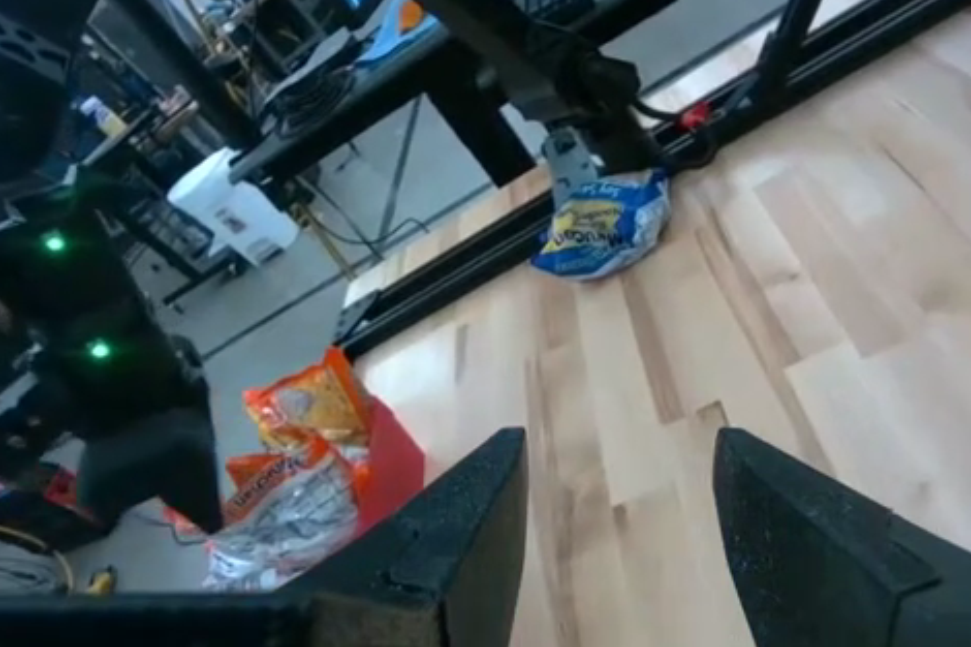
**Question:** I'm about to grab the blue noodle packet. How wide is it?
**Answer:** 0.112 m

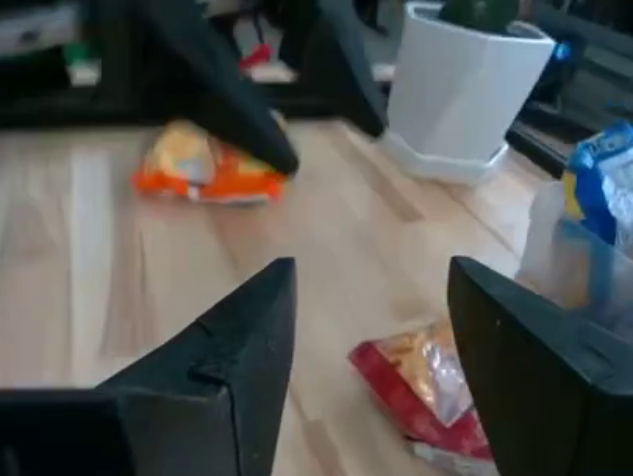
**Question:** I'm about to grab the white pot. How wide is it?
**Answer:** 0.113 m

